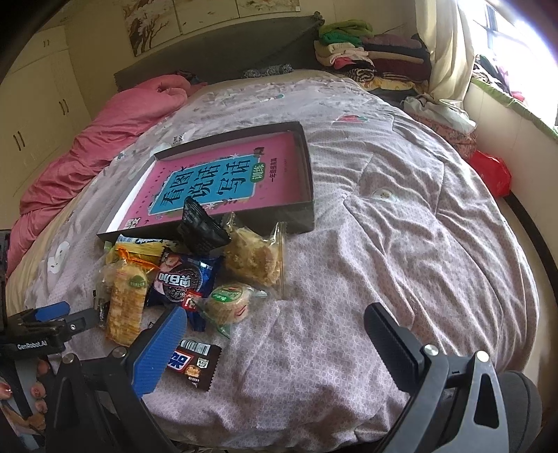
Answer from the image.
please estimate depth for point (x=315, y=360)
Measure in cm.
Approximately 13.8 centimeters.
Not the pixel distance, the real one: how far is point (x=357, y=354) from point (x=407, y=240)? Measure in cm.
It's about 13.1 centimeters.
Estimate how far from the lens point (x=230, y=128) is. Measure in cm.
Around 46.0 centimeters.
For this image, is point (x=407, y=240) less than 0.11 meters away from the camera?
No
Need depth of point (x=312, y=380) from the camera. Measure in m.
Somewhere near 0.126 meters.
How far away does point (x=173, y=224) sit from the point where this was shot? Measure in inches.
Roughly 8.2 inches.
